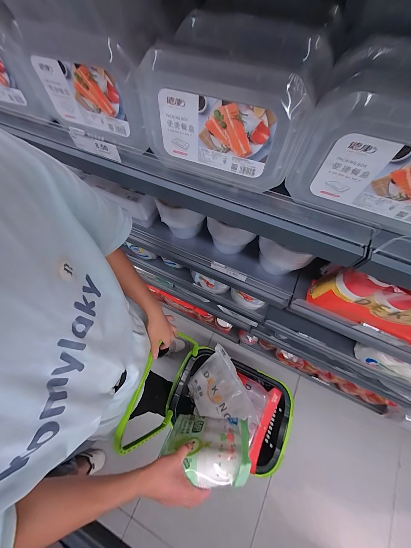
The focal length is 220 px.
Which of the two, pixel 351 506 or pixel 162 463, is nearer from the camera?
pixel 162 463

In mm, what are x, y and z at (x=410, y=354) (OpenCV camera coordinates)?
(485, 191, 545)

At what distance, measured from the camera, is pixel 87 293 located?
1.071 feet

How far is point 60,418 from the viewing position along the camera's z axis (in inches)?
10.82

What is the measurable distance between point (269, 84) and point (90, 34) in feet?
0.73

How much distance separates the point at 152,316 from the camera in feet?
1.92

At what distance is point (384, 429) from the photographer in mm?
1398

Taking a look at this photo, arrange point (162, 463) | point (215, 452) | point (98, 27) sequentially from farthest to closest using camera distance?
point (215, 452) > point (162, 463) > point (98, 27)

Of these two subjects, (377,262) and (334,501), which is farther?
(334,501)

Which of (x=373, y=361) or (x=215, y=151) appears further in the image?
(x=373, y=361)

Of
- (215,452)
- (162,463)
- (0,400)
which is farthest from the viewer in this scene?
(215,452)

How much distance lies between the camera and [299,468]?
142.9 cm

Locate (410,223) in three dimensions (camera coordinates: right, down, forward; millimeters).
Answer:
(257, -64, 282)

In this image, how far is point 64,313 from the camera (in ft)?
0.90

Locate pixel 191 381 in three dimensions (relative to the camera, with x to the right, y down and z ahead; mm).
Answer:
(-74, 524, 1077)

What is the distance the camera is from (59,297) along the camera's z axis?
26.6 cm

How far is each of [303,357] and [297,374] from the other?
1.172 feet

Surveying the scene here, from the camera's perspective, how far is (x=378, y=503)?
49.75 inches

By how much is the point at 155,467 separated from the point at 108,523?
4.314ft

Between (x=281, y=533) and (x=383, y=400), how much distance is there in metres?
0.94

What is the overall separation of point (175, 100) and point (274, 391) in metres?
1.17

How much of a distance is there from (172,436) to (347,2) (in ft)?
2.91

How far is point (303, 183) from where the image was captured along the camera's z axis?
0.29m
